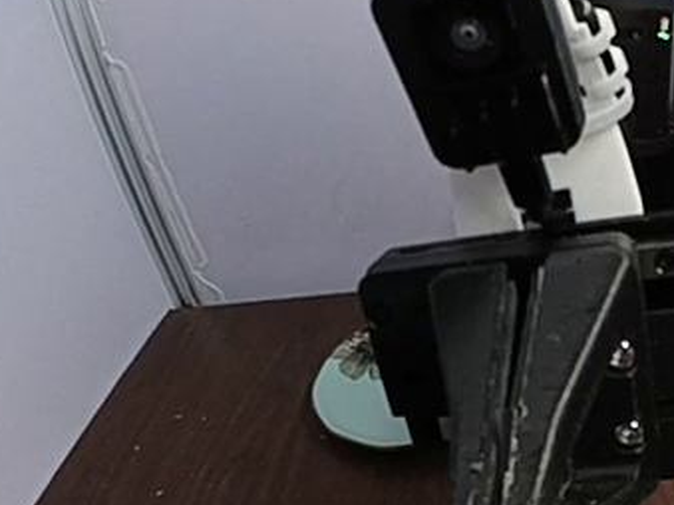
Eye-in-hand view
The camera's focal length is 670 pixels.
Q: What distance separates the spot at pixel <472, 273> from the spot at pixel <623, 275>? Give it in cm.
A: Roughly 4 centimetres in a straight line.
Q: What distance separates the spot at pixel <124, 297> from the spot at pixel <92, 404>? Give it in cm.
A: Roughly 15 centimetres in a straight line.
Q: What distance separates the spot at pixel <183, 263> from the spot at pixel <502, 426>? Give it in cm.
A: Roughly 88 centimetres in a straight line.
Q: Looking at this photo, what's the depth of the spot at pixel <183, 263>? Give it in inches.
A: I'd estimate 38 inches.
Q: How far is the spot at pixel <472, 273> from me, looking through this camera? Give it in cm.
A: Its depth is about 15 centimetres.
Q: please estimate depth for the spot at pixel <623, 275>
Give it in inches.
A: The camera is 5 inches from the spot at pixel <623, 275>.
